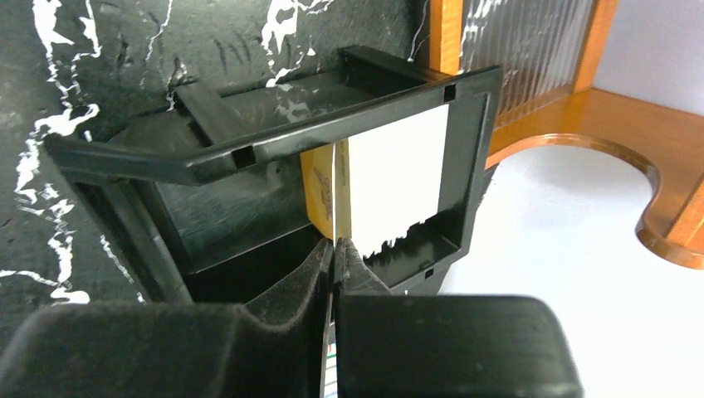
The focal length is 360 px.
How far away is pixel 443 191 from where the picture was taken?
0.218m

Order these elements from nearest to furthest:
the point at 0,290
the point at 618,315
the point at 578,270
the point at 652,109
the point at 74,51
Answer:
1. the point at 74,51
2. the point at 0,290
3. the point at 652,109
4. the point at 618,315
5. the point at 578,270

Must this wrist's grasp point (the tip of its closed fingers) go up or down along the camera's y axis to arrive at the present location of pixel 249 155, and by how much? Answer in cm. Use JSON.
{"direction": "up", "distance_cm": 3.3}

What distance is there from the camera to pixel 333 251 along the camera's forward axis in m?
0.124

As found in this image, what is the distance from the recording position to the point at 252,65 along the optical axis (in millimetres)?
178

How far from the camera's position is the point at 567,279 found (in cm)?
34.2

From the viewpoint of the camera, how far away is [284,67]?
0.614 feet

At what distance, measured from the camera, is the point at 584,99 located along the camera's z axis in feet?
1.008

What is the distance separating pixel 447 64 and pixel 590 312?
26.8 centimetres

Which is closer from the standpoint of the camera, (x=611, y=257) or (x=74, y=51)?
(x=74, y=51)

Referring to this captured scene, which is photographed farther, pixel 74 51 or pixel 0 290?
pixel 0 290

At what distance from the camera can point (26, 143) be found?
14.4 centimetres

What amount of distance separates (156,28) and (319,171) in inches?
3.86

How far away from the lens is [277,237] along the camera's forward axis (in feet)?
0.788

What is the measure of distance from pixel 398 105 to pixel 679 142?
0.764ft

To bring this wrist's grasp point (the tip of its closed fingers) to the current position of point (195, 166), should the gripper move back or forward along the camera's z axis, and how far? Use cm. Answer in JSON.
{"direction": "back", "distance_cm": 4.2}

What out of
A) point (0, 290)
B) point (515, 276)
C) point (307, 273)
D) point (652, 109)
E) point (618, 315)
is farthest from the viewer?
point (515, 276)

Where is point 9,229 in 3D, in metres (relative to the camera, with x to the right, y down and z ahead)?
(-0.150, 0.012, 0.156)

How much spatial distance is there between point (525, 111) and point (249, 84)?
234mm

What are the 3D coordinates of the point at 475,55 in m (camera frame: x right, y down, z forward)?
(0.085, -0.103, 0.249)

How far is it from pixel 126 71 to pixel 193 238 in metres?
0.094

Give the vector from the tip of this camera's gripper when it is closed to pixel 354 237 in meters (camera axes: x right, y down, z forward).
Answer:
(0.009, 0.002, 0.049)

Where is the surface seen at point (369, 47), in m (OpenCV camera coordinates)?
(0.010, -0.088, 0.203)

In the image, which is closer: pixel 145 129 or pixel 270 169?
pixel 145 129

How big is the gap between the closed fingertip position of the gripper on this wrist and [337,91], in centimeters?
7.7

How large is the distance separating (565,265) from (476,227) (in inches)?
4.01

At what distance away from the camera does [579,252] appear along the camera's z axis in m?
0.333
